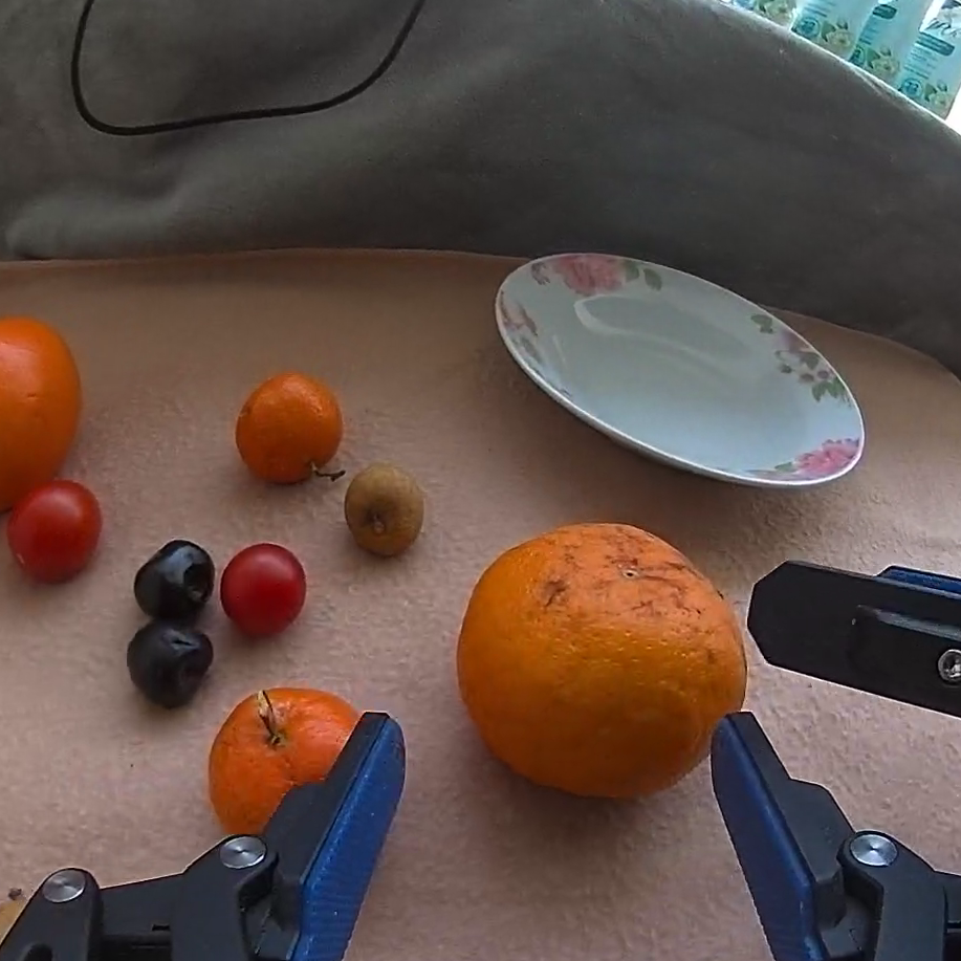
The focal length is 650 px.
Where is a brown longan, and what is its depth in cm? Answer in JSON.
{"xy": [384, 509], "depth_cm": 18.7}
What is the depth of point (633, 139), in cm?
27.5
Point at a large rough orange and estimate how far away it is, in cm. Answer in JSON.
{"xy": [602, 657], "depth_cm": 12.9}
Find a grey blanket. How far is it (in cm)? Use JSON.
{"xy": [415, 104], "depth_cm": 23.4}
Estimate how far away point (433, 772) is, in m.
0.16
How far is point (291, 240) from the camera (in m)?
0.27
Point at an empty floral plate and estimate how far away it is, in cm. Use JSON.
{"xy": [681, 365], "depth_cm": 31.4}
